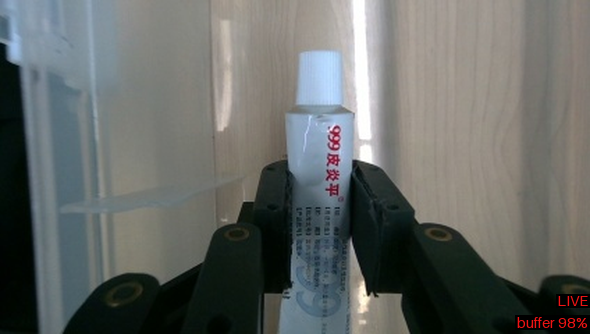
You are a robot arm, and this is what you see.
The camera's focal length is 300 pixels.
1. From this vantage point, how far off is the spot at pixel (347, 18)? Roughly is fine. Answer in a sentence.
The distance from the camera to the spot at pixel (347, 18) comes out to 15 cm.
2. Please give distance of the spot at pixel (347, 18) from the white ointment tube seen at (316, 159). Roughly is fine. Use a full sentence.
The spot at pixel (347, 18) and the white ointment tube seen at (316, 159) are 10 cm apart.
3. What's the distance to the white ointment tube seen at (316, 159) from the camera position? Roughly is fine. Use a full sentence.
From the look of it, the white ointment tube seen at (316, 159) is 9 cm from the camera.
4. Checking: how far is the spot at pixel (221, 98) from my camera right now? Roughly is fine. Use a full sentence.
The camera sees the spot at pixel (221, 98) at a depth of 16 cm.
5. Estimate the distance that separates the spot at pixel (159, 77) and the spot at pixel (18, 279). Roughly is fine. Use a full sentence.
The estimated distance from the spot at pixel (18, 279) to the spot at pixel (159, 77) is 13 cm.
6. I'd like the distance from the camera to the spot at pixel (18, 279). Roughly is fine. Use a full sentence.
The scene depth at the spot at pixel (18, 279) is 16 cm.
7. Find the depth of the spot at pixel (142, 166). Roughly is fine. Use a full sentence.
Seen from the camera, the spot at pixel (142, 166) lies at a depth of 16 cm.
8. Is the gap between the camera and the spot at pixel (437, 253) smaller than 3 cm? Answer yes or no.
no
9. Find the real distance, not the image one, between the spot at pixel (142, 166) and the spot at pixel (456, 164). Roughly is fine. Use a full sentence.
The distance from the spot at pixel (142, 166) to the spot at pixel (456, 164) is 16 cm.
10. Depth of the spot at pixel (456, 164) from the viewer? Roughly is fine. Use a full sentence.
Looking through the camera, the spot at pixel (456, 164) is about 16 cm away.
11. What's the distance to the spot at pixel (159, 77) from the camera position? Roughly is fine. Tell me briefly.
The depth of the spot at pixel (159, 77) is 15 cm.
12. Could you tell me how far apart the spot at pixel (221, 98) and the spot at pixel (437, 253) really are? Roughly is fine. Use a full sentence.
The actual distance between the spot at pixel (221, 98) and the spot at pixel (437, 253) is close to 13 cm.
